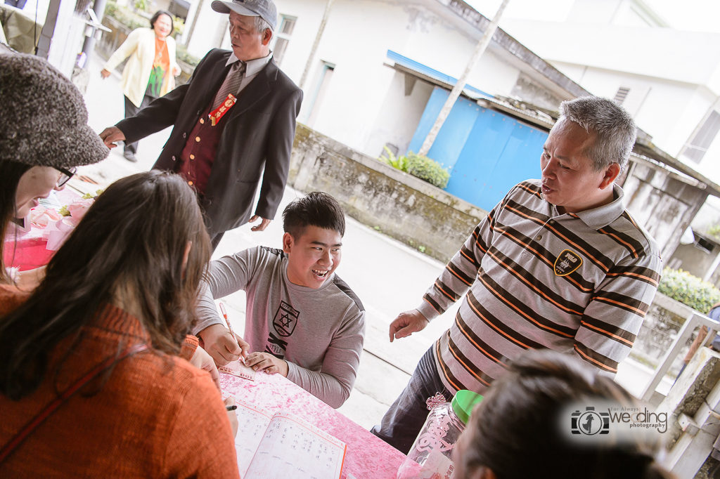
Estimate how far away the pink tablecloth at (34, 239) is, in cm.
162.2
